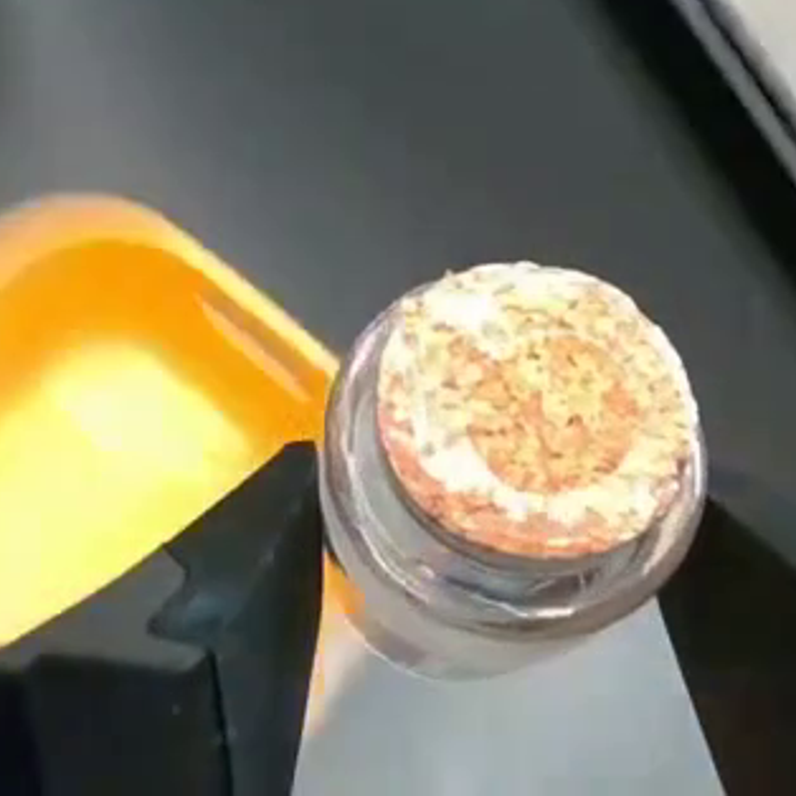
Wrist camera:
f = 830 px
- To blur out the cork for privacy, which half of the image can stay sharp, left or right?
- Left.
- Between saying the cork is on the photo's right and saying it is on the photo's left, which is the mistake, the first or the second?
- The second.
